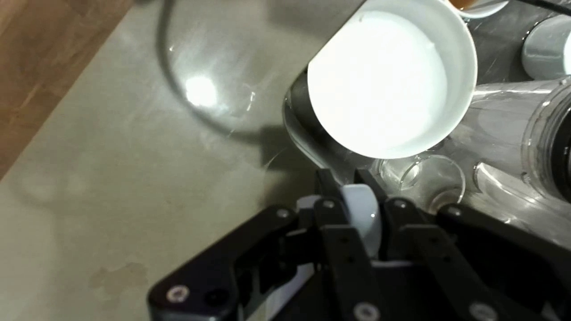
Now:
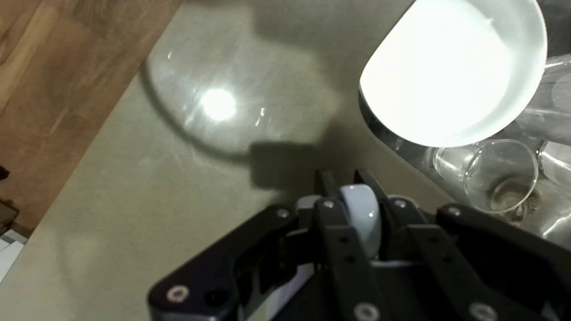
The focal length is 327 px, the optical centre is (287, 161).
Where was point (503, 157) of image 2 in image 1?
[441, 172]
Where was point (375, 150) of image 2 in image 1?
[296, 161]
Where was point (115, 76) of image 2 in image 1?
[92, 55]
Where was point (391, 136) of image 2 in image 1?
[339, 146]
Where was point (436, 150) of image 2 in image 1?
[382, 159]
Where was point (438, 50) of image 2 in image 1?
[384, 68]
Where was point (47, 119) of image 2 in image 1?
[19, 93]
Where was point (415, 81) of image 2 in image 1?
[360, 96]
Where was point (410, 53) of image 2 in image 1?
[357, 69]
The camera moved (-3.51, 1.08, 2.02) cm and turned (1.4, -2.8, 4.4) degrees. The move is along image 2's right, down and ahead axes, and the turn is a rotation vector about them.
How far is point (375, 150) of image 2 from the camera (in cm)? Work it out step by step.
In image 1: (296, 161)
Lens distortion: small
Without the rotation = (296, 161) rotated by (-1.4, 2.8, -4.4) degrees = (312, 168)
Disparity in x = 312 - 375 = -63 px
Pixels from centre = 312 - 287 = 25 px
Depth = (focal length * move right - pixels from centre * move ahead) / disparity = (327 * (-3.51) - 25 * 2.02) / (-63) = (-1147.77 - 50.5) / (-63) = -1198.27 / (-63) = 19.0 cm
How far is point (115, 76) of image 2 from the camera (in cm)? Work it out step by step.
In image 1: (92, 55)
Lens distortion: small
Without the rotation = (92, 55) rotated by (-1.4, 2.8, -4.4) degrees = (107, 81)
Disparity in x = 107 - 115 = -8 px, too small to triangulate
Estimated depth ≈ 103.9 cm
